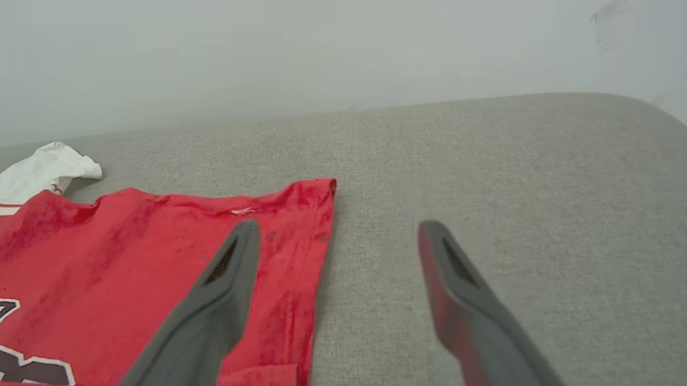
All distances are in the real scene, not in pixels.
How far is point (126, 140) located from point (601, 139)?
49.2 cm

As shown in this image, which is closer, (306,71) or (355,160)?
(355,160)

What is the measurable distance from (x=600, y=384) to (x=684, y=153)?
0.835 feet

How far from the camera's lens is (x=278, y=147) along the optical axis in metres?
0.394

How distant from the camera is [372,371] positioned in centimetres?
21.1

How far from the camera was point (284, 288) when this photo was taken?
9.48 inches

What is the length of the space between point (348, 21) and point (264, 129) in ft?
0.741

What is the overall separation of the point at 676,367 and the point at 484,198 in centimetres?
15.0

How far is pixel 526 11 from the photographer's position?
543mm

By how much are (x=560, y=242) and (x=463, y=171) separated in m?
0.093

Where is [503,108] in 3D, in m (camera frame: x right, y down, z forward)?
(0.164, -0.088, 0.418)

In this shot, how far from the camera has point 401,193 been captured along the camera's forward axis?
315mm

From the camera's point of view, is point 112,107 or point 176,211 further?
point 112,107

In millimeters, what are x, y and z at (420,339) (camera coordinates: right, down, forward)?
(43, 83, 222)

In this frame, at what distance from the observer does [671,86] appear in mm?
602

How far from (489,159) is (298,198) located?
0.166 m

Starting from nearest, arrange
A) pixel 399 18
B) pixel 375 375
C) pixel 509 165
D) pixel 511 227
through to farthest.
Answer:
pixel 375 375, pixel 511 227, pixel 509 165, pixel 399 18

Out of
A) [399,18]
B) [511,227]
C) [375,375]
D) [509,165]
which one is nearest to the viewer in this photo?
[375,375]

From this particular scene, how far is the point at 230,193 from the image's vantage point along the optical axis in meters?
0.338

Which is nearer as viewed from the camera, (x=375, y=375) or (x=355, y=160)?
(x=375, y=375)

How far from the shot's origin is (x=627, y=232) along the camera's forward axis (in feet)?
0.886

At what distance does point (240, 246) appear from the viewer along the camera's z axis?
0.093 metres

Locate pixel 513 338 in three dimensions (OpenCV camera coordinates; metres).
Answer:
(0.031, 0.026, 0.072)
